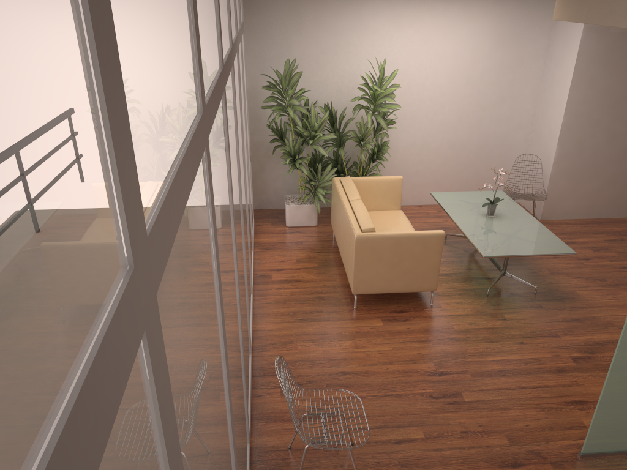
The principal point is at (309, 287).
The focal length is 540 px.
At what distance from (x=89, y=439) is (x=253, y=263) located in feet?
19.1

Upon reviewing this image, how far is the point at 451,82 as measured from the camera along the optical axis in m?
7.20

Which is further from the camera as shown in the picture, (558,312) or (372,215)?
(372,215)

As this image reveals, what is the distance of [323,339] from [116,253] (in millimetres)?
4319

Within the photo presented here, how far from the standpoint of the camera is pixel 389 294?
568cm

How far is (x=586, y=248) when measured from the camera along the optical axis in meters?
6.69

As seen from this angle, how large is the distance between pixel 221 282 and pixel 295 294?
3669 millimetres

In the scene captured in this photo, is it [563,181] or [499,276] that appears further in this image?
[563,181]

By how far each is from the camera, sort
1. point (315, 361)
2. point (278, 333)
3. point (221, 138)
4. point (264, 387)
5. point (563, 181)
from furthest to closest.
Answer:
point (563, 181) → point (278, 333) → point (315, 361) → point (264, 387) → point (221, 138)

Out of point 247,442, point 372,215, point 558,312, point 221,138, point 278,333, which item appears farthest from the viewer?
point 372,215

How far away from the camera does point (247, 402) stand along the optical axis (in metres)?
3.53

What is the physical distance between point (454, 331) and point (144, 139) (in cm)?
457

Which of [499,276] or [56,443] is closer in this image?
[56,443]

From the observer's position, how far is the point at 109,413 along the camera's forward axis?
0.59m

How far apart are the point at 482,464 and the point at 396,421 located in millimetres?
669

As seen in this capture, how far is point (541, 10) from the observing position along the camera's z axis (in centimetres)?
686

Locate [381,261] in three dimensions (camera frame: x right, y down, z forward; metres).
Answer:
(0.69, -0.25, 5.18)

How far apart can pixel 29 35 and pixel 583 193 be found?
316 inches

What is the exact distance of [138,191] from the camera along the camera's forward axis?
2.49 feet

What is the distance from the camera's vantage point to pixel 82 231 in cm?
54

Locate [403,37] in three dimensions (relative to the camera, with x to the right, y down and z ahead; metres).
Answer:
(1.19, -3.18, 6.88)

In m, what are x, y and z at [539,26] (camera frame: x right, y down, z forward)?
(2.96, -3.36, 6.95)

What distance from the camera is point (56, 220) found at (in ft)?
1.57
